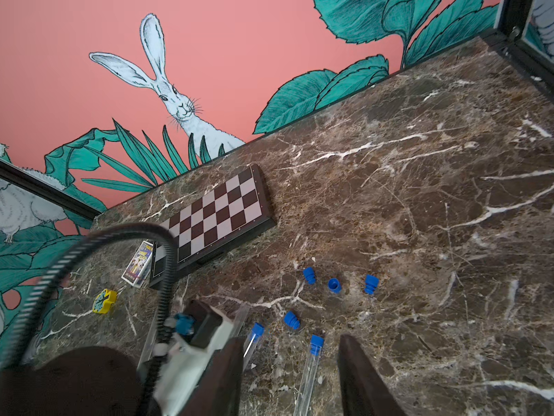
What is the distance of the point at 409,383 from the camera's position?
0.238 m

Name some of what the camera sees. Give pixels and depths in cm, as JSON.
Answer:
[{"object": "stoppered tube", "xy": [308, 375], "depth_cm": 28.7}]

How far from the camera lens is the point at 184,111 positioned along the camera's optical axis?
1.888 feet

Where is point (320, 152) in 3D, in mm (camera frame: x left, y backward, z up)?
(-87, -466, 104)

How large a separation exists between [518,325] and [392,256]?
132mm

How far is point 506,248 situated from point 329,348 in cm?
23.5

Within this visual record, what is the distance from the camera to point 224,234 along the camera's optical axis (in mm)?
438

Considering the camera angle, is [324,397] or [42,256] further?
[42,256]

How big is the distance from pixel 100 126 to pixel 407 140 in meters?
0.694

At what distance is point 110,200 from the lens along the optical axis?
31.44 inches

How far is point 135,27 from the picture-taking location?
45.0 cm

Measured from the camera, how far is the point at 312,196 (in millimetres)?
422

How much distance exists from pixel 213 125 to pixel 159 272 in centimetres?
34.9

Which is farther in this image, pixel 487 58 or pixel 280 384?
pixel 487 58

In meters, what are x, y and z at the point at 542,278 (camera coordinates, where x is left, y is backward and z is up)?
(-0.277, -0.228, -0.068)

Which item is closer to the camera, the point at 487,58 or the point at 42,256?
the point at 487,58

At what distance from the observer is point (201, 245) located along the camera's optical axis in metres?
0.452

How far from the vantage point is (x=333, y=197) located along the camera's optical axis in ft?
1.308
